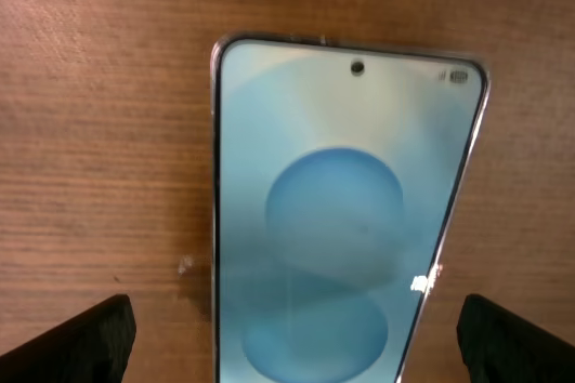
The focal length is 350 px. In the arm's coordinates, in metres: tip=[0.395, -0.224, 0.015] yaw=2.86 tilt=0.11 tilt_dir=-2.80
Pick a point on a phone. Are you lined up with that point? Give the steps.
Phone: pixel (348, 118)
Where the gripper would land: (291, 272)
Gap right in the picture ≈ 0.016 m
Gap up in the picture ≈ 0.049 m
Picture right, in the arm's axes = (cos(yaw), sin(yaw)) = (cos(2.86), sin(2.86)) = (-0.961, 0.278)
Picture up, in the arm's axes = (-sin(yaw), cos(yaw)) = (-0.278, -0.961)
Move = gap right × picture right + gap up × picture up = 0.016 × (-0.961, 0.278) + 0.049 × (-0.278, -0.961) = (-0.029, -0.043) m
Goal = tip + move = (0.395, -0.224) + (-0.029, -0.043) = (0.366, -0.267) m
Distance to move = √((-0.029)² + (-0.043)²) = 0.052 m
Lined up (within 0.02 m)? 0.052 ≥ 0.02, so no
